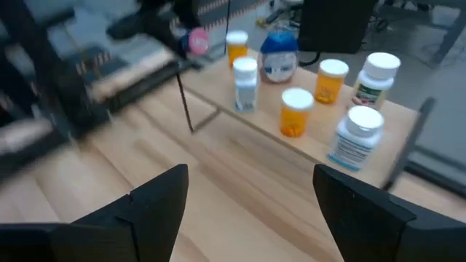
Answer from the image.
Prompt: If this photo were rotated 180 degrees, which would then sit nearer the top edge, the blue-topped bottle at x=279, y=48 or the white bottle at x=360, y=130?
Response: the white bottle

Prompt: From the wrist camera's view, if the gripper slides right, is it moving away from or toward the blue-topped bottle at x=279, y=48?
Response: toward

Prompt: Which would be the incorrect pick if the instruction was 'take the one on the right in this view', the blue-topped bottle at x=279, y=48 or the white cap at x=382, y=64?
Response: the blue-topped bottle

Prompt: If the white cap at x=382, y=64 is the target, is a leftward correction in the camera view the wrong move?
Response: yes

